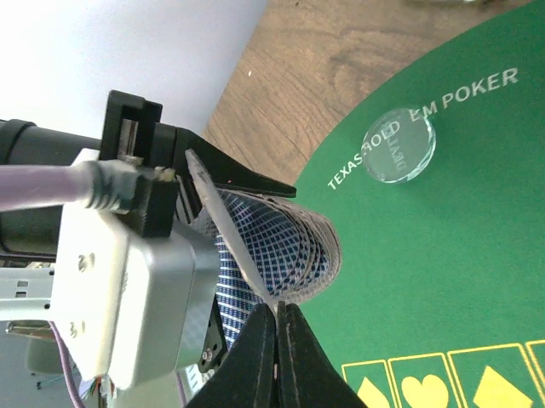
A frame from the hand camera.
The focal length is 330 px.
<question>Does the spot at pixel (107, 233) sit beyond the 4 cm mark from the camera? Return a boolean.</question>
<answer>true</answer>
<question>Can you estimate how far the spot at pixel (107, 233) is from the spot at pixel (77, 286) in centimetres?</question>
<answer>about 2.5 cm</answer>
<question>Would the spot at pixel (77, 286) be more than 20 cm from the camera in this shot? Return a boolean.</question>
<answer>false</answer>
<question>What's the as-the-crow-flies distance from the spot at pixel (218, 111) to the spot at pixel (358, 303) in centimetres?</question>
<answer>about 39.9 cm</answer>
<question>How far from the camera would you say the spot at pixel (300, 86) is in centimetres?</question>
<answer>about 39.1 cm</answer>
